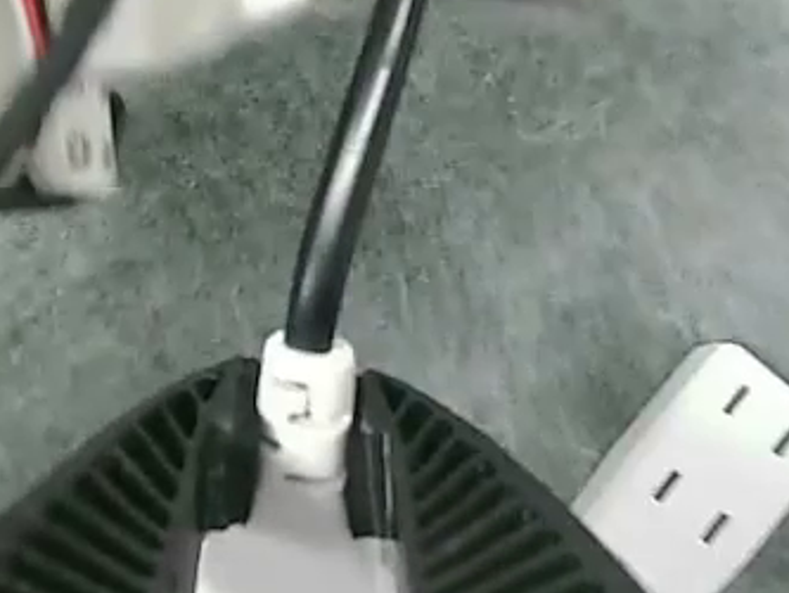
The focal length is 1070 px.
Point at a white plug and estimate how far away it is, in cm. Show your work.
Location: (728, 444)
Opposite edges: (635, 423), (771, 533)
Size in the image = sqrt((771 - 635)**2 + (533 - 423)**2) = 175 px
Real size ~ 3.5 cm
Distance from the camera = focal length * real size / size in the image = 1070 * 3.5 / 175 = 21.4 cm
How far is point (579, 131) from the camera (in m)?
0.25
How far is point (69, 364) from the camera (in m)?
0.23
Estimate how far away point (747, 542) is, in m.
0.23
